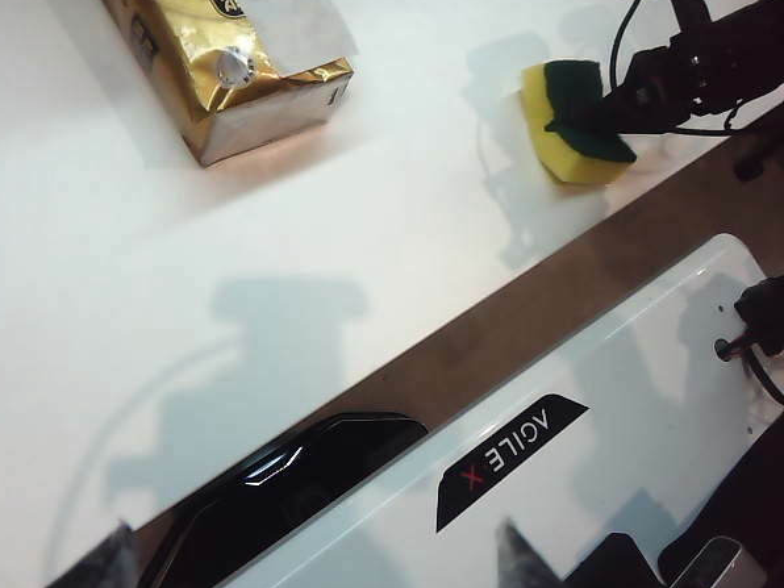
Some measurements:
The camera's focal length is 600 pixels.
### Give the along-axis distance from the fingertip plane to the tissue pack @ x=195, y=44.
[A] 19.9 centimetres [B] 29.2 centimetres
[B] 29.2 centimetres

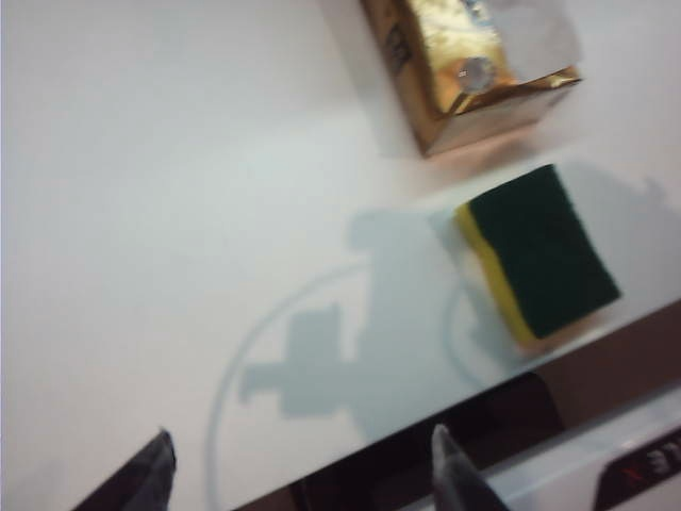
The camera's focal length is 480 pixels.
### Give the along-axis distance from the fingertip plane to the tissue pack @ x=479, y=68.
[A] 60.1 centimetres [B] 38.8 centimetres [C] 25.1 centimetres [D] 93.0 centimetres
[C] 25.1 centimetres

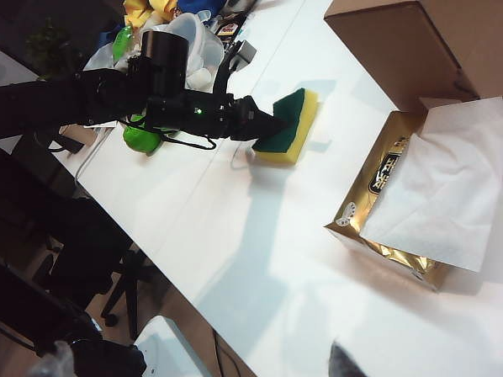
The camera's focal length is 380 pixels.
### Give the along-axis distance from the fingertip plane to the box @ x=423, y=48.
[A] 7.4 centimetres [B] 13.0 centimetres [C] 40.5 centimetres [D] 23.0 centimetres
[D] 23.0 centimetres

